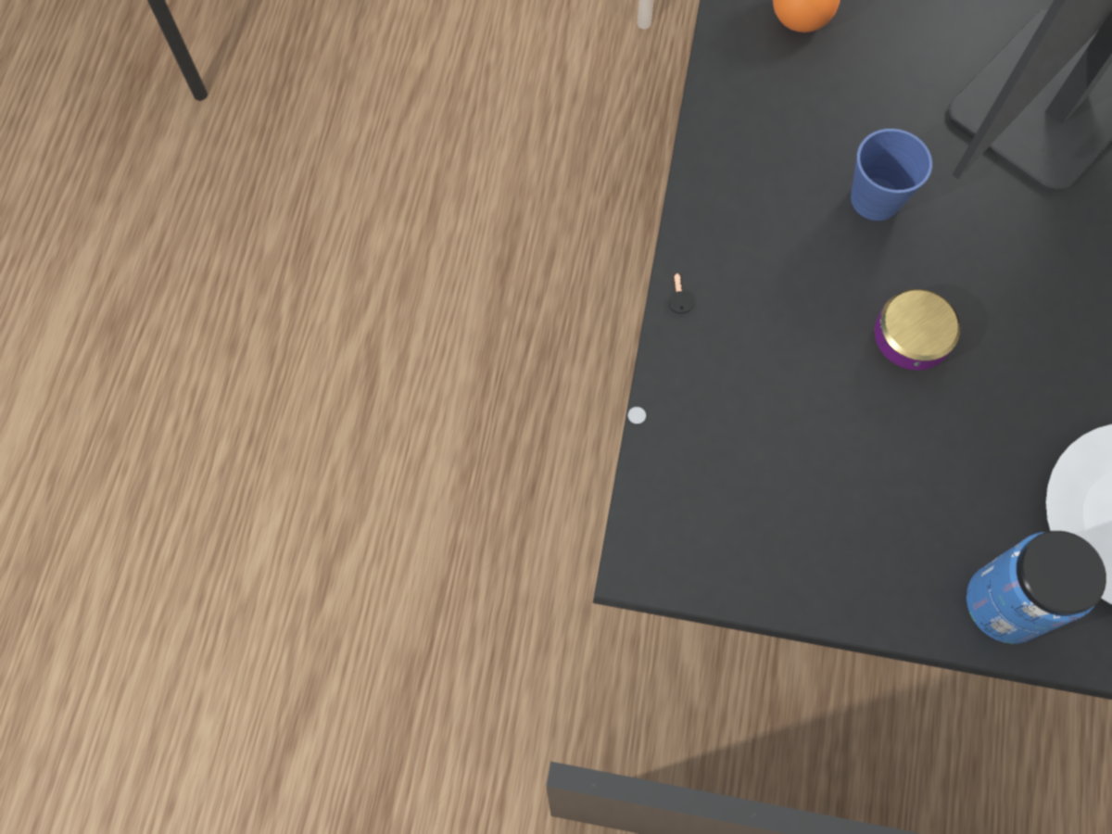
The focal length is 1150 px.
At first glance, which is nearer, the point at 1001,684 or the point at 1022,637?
the point at 1022,637

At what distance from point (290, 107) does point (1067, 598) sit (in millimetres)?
1705

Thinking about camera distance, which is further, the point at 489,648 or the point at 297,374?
the point at 297,374

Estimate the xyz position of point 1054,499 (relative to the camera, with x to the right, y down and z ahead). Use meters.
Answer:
(0.510, 0.084, 1.173)

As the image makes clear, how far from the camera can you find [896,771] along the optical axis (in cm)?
176.7

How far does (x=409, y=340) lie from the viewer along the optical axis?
6.647 ft

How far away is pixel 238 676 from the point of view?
1818 mm

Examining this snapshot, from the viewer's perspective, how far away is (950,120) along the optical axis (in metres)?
1.357

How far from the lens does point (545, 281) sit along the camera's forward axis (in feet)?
6.784

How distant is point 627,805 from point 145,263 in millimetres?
1491

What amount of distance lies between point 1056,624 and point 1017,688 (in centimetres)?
85.6

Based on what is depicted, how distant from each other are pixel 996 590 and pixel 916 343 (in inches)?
11.14

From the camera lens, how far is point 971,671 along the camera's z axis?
114.6 centimetres

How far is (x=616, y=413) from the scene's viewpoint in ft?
6.485

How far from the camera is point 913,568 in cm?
116.7

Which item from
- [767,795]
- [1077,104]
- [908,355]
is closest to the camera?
[908,355]

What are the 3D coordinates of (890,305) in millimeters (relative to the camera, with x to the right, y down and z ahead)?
(360, -120, 1234)
